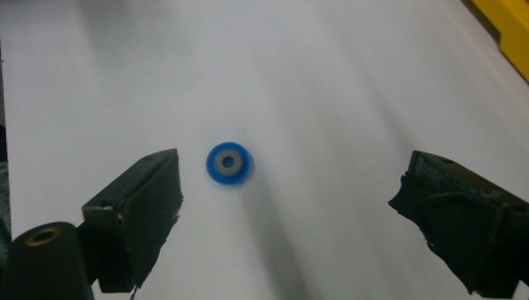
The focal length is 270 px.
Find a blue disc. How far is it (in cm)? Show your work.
Pixel: (228, 163)
Endpoints: (206, 163), (251, 163)
Size in pixels = 251 - 206 = 45 px
True size ≈ 3.0 cm
Distance from the camera = focal length * true size / size in pixels = 270 * 3.0 / 45 = 18.0 cm
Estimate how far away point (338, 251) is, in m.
0.166
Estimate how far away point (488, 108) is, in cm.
19.7
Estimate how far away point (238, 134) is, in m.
0.193
